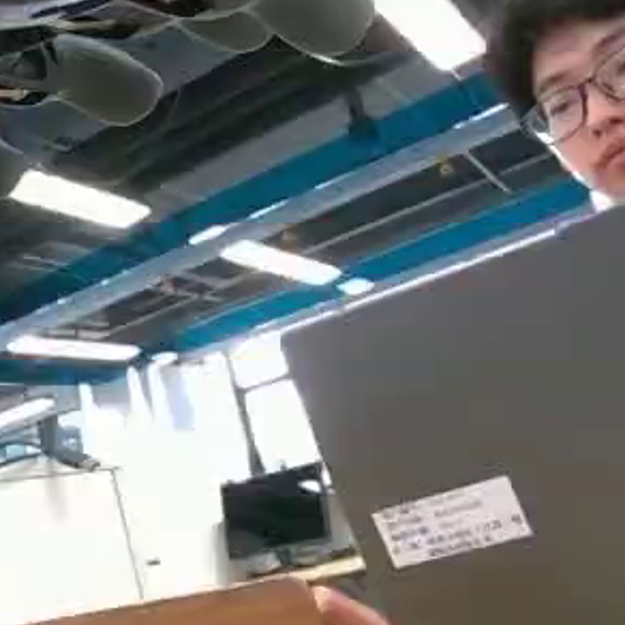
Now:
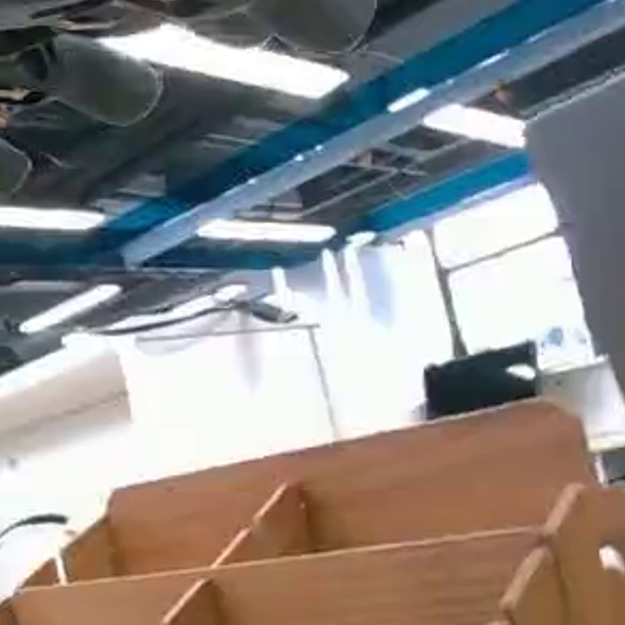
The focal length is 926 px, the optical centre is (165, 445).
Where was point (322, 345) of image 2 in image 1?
[123, 484]
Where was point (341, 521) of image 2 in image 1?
out of view
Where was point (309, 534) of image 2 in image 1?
out of view
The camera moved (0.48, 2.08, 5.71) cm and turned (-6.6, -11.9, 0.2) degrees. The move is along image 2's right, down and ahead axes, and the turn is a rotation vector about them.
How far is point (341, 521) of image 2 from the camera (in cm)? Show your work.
In image 1: out of view, so can't triangulate
Depth by eye ≈ 29.7 cm
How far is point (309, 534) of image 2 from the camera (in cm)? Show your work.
In image 1: out of view, so can't triangulate
Depth by eye ≈ 30.3 cm
